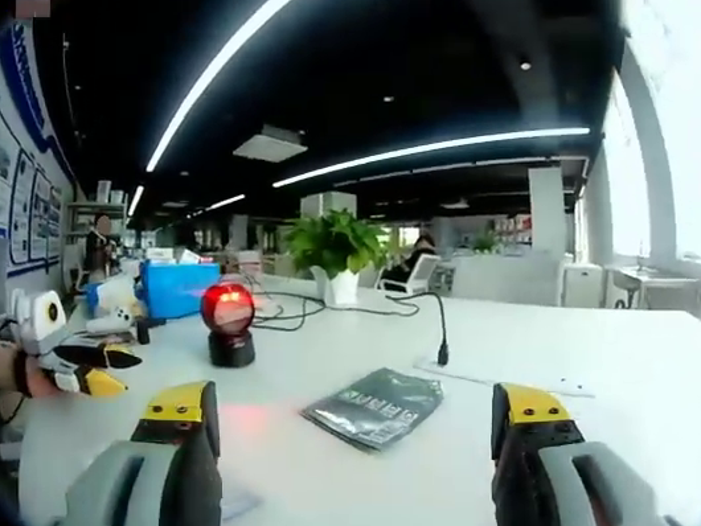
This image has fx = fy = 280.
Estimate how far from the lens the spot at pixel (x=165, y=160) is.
427.1 centimetres.

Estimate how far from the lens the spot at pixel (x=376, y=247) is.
87.6 centimetres.

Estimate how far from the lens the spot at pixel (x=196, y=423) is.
7.1 centimetres.

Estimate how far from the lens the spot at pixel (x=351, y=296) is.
94.6 centimetres.

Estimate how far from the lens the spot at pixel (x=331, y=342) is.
55.0 centimetres.

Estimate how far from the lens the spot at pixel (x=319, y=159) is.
471.7 centimetres.

